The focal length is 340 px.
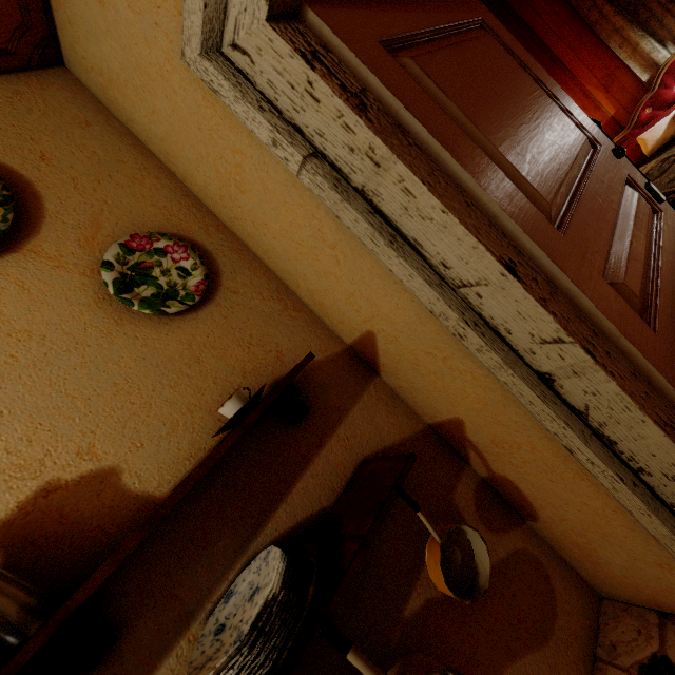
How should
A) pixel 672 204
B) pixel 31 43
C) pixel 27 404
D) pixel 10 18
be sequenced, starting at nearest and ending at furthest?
1. pixel 27 404
2. pixel 10 18
3. pixel 31 43
4. pixel 672 204

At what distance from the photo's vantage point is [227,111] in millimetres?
944

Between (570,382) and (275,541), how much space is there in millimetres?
894

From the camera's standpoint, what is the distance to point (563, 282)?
820mm

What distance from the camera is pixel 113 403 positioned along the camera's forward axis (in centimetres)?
91

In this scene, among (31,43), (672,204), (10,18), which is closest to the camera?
(10,18)

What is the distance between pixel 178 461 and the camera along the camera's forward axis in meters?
0.92

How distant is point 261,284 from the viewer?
49.1 inches

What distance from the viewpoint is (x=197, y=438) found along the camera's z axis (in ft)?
3.17

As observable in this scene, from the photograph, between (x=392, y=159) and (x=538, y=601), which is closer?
(x=392, y=159)

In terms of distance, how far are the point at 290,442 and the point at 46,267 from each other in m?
0.87

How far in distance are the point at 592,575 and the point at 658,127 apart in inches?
151

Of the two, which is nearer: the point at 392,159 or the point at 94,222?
the point at 392,159

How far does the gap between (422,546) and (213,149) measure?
1.46 m

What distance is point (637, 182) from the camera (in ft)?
4.48

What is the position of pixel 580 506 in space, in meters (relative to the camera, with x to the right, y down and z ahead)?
(0.80, 0.56, 1.11)

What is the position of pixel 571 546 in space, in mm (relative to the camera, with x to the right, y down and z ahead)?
(886, 794, 1279)

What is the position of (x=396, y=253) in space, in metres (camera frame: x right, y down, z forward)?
(0.15, -0.21, 0.86)

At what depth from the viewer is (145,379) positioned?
0.97m

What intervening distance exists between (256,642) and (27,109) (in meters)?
1.69

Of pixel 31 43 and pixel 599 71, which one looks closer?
pixel 31 43

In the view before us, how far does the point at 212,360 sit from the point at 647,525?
4.40ft

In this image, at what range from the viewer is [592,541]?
3.90 ft
